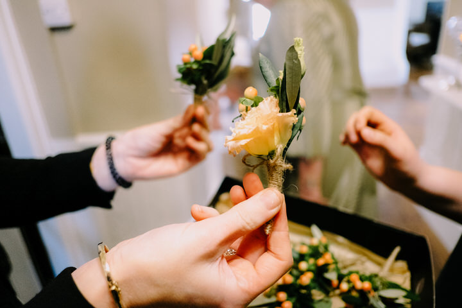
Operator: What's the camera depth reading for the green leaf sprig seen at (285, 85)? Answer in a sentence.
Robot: The green leaf sprig seen at (285, 85) sits about 8.5in away.
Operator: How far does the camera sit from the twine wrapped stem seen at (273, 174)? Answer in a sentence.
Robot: Its depth is about 9.4in.
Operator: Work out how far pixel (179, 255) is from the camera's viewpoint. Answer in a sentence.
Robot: It's roughly 9.1in from the lens.
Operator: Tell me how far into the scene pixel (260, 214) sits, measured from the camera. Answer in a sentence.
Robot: Pixel (260, 214) sits about 9.1in away.
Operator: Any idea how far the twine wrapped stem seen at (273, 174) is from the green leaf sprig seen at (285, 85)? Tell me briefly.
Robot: Around 2.5in.
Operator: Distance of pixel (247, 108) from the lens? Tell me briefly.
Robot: Somewhere near 8.8in.
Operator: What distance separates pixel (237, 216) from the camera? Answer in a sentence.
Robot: It's 9.2in away.
